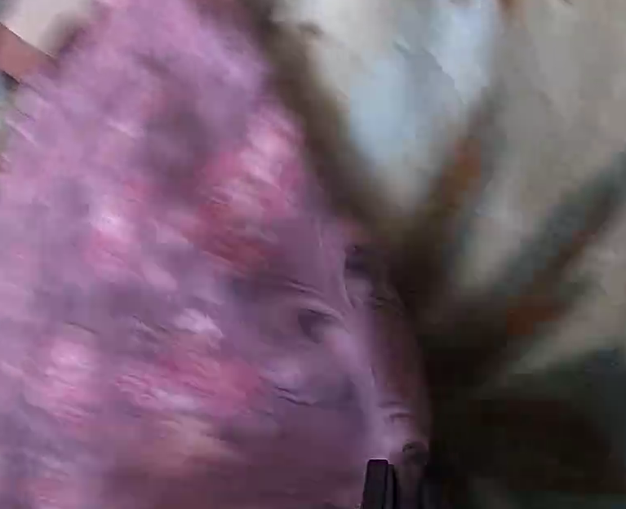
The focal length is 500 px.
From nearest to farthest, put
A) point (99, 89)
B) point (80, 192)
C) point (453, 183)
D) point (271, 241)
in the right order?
point (453, 183)
point (271, 241)
point (80, 192)
point (99, 89)

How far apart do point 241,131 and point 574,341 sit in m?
0.14

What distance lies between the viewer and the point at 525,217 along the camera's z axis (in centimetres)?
11.3

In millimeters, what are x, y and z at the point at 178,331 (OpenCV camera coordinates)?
(-50, 27, 180)

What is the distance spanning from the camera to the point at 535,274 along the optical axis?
110mm

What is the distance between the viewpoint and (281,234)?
16.0cm

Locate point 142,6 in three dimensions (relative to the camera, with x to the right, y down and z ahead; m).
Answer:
(-0.132, -0.188, 0.331)

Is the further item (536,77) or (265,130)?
(265,130)

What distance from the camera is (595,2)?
113mm

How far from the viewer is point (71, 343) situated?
0.757 feet

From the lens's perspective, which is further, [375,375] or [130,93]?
[130,93]

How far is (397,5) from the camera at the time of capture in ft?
0.53

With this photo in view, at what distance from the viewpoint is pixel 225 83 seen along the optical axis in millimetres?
210

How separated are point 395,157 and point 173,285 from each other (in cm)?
9.8

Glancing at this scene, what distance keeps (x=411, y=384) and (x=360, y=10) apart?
5.35 inches

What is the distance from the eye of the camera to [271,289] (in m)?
0.16

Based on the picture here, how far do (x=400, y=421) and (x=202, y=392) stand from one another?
3.11 inches

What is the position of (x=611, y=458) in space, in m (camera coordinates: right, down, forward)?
(0.068, 0.046, 0.094)

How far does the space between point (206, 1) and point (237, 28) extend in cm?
5.8

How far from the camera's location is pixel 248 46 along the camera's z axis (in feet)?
0.68

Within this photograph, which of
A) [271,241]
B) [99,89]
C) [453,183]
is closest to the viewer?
[453,183]

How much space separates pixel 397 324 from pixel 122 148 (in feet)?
0.65

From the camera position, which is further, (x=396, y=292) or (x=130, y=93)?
(x=130, y=93)
